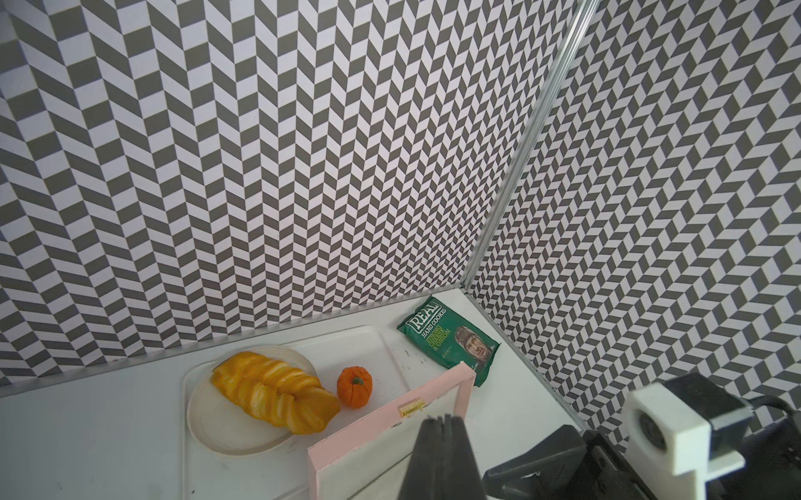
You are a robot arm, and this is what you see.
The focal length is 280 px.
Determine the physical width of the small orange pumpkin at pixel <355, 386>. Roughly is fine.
69 mm
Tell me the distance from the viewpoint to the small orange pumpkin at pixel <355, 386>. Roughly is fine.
540 mm
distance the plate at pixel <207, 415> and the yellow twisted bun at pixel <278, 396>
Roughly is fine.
135 mm
